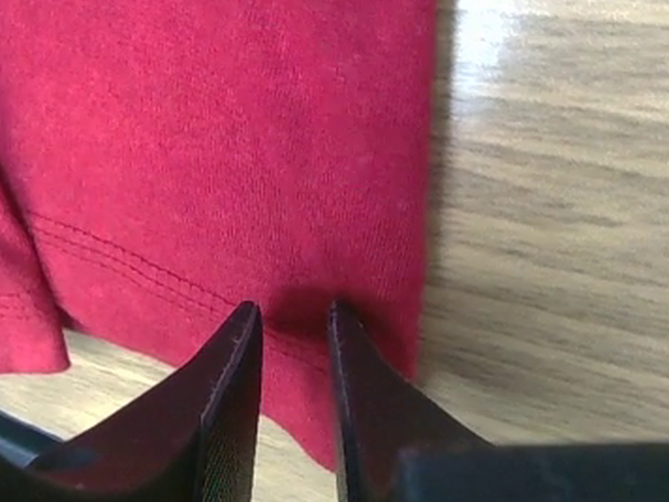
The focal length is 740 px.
Input: 170 millimeters — is point x=668, y=68 closer than that to the camera? True or false?
Output: true
Input: 73 millimeters — is point x=215, y=21 closer than that to the camera? True or false?
Output: false
Input: 100 millimeters — is point x=83, y=333 closer than that to the camera? True or false?
Output: false
Input: 80 millimeters — is point x=374, y=111 closer than that to the camera? True or false?
Output: false
Input: 100 millimeters — is point x=31, y=298 closer than that to the camera? True or false?
Output: false
Input: 200 millimeters — is point x=544, y=371 closer than that to the camera? True or false?
Output: true
Input: For this image, is point x=371, y=14 less than 200 millimeters away from the camera? True or false?
Output: true
